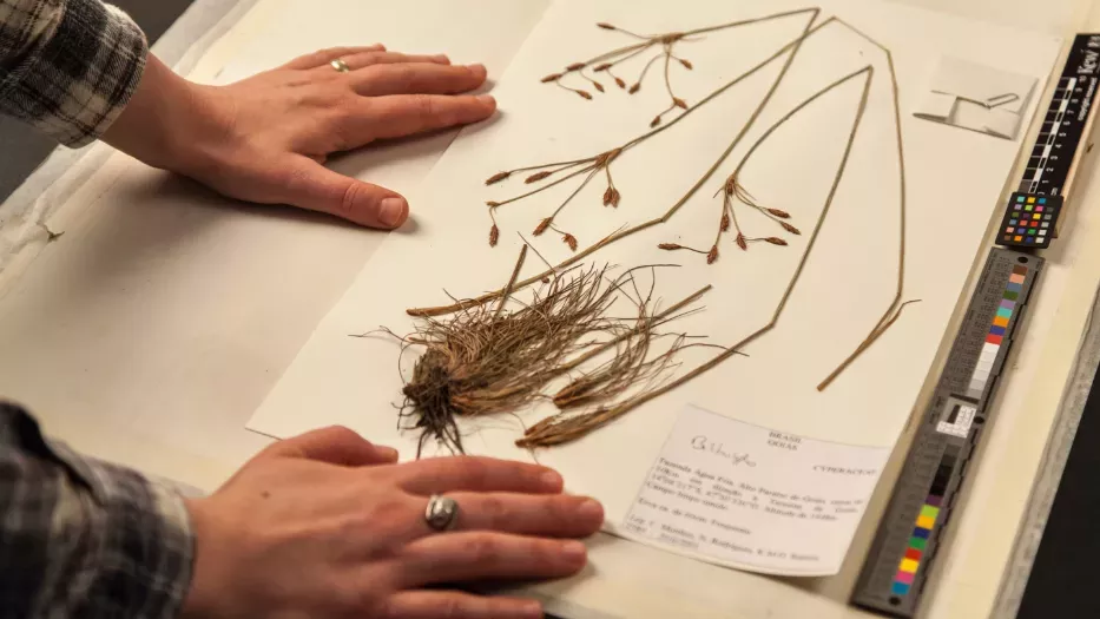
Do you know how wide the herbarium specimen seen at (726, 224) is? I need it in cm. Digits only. 25.4
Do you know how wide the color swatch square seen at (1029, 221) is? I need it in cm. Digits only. 3.1
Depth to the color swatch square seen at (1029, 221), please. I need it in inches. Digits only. 31.7
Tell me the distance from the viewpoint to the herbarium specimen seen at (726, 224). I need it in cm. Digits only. 81.7
